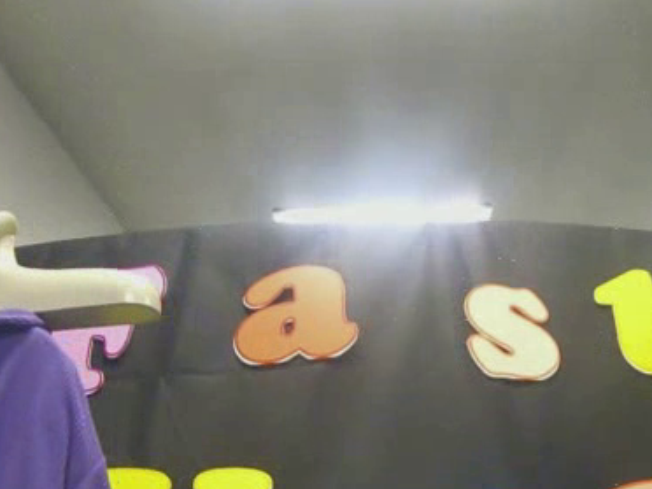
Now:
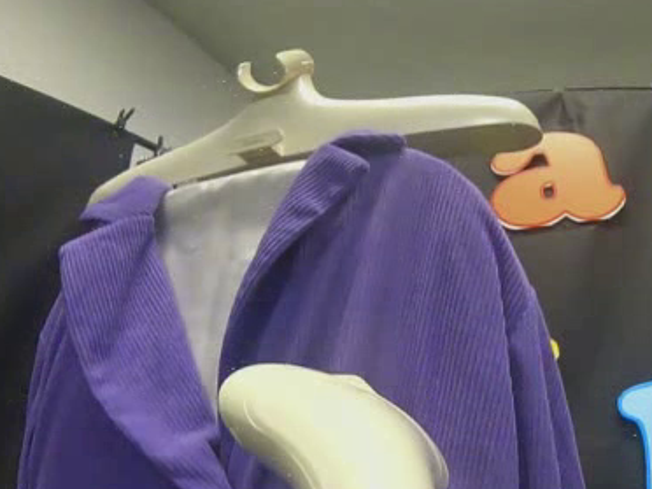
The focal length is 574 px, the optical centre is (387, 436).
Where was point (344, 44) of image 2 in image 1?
[189, 150]
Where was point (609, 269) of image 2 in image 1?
[334, 405]
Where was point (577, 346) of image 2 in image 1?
[296, 479]
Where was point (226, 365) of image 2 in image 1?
out of view
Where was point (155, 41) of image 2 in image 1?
[18, 126]
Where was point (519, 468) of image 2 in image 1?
out of view
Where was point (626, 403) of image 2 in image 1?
out of view
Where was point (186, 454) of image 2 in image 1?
out of view
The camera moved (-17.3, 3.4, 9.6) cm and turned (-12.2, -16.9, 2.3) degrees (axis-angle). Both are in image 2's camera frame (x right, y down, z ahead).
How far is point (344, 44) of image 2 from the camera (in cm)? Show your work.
Match in image 1: (189, 150)
Lens distortion: too large to triangulate
Depth by eye ≈ 215.1 cm
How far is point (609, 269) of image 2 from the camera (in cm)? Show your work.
Match in image 1: (334, 405)
Lens distortion: too large to triangulate
Depth by eye ≈ 81.6 cm
